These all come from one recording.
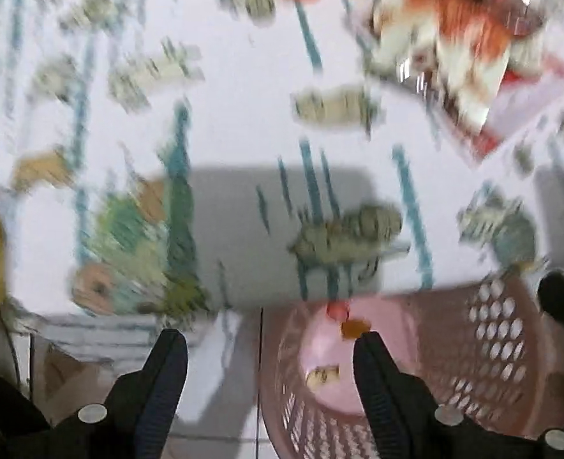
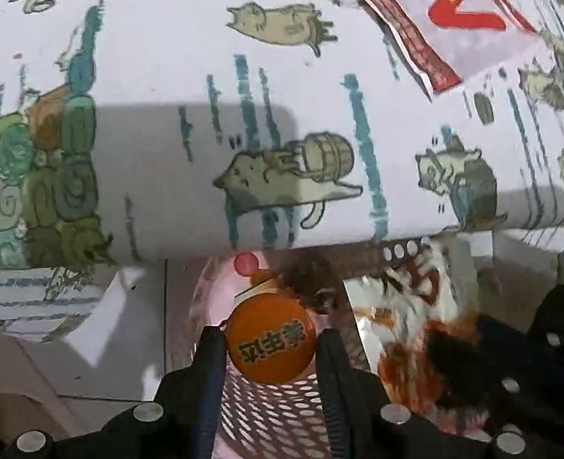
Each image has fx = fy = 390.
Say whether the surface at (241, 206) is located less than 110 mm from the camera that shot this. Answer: no
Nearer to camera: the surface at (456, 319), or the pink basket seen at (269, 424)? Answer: the surface at (456, 319)
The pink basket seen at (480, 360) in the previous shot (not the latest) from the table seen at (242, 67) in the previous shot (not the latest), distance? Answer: 362 mm
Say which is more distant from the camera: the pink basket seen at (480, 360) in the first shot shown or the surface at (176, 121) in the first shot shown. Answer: the pink basket seen at (480, 360) in the first shot shown
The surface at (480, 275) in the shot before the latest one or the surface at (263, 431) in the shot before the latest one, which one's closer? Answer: the surface at (480, 275) in the shot before the latest one
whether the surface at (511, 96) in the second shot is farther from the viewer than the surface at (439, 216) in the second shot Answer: yes
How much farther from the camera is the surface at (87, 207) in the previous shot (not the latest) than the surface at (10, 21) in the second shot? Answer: 58 mm
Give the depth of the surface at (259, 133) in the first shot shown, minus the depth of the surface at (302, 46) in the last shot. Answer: 36 mm
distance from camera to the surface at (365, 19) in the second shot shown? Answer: 160 mm
